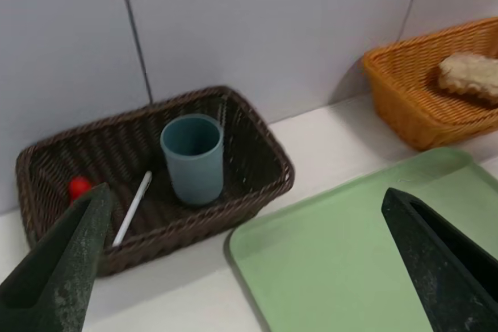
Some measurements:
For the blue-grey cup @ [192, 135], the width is 0.066 m.
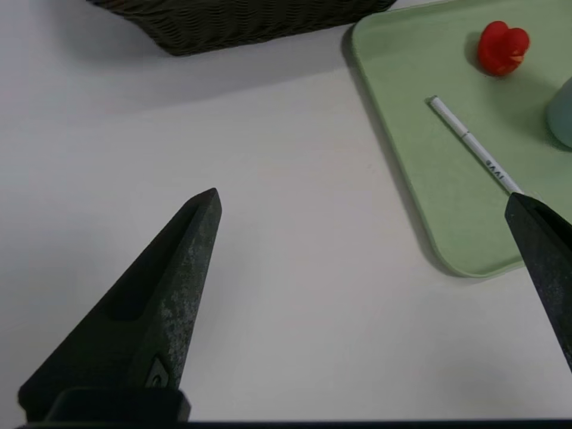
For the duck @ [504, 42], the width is 0.043 m.
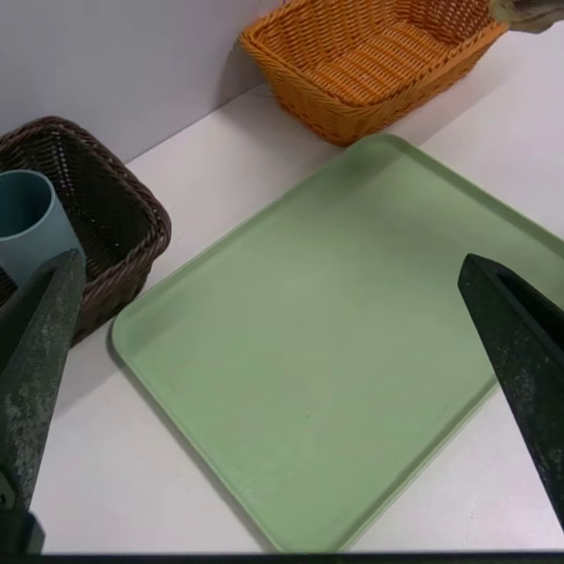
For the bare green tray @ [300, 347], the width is 0.271 m.
